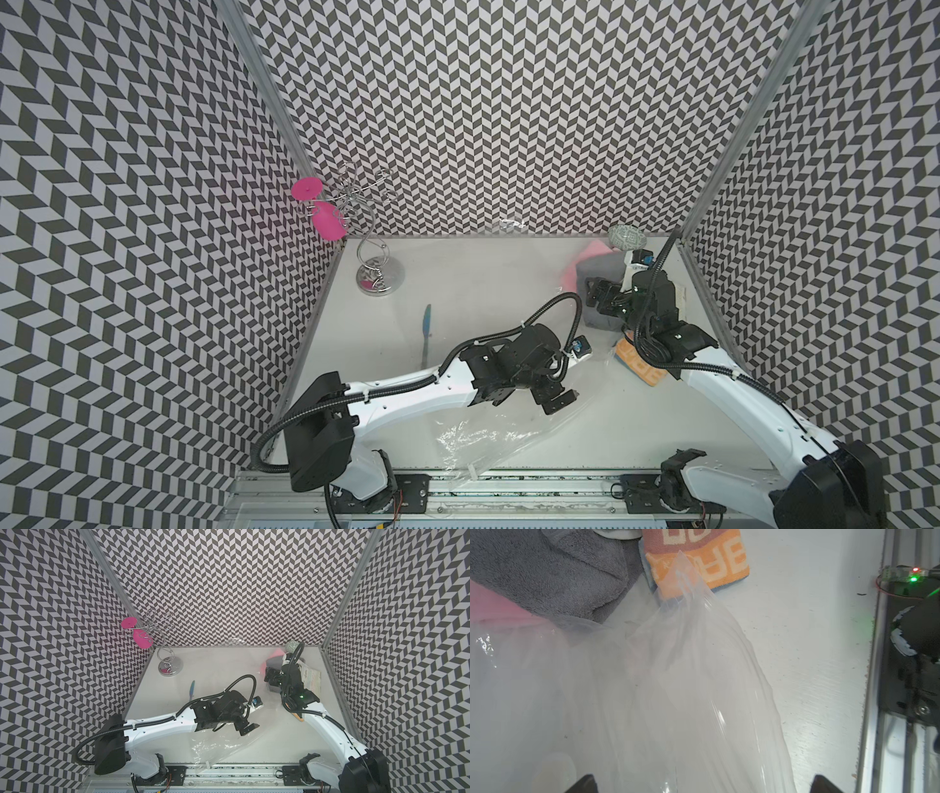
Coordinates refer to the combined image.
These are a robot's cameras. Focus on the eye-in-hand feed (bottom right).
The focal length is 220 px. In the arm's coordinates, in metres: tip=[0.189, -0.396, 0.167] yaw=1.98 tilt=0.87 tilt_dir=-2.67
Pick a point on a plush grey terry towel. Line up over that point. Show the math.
Plush grey terry towel: at (500, 537)
Going straight down, the gripper lands at: (695, 757)
Offset right in the image ≈ -0.202 m
Offset up in the image ≈ 0.208 m
Image right, in the arm's axes = (cos(yaw), sin(yaw)) = (cos(1.98), sin(1.98)) = (-0.398, 0.917)
Image up, in the arm's axes = (-sin(yaw), cos(yaw)) = (-0.917, -0.398)
Move = offset right · image right + offset up · image up = -0.202 · (-0.398, 0.917) + 0.208 · (-0.917, -0.398) = (-0.110, -0.268) m
Target = tip + move = (0.189, -0.396) + (-0.110, -0.268) = (0.079, -0.664) m
Distance to move = √((-0.110)² + (-0.268)²) = 0.290 m
Already lined up (within 0.02 m)? 0.290 ≥ 0.02, so no
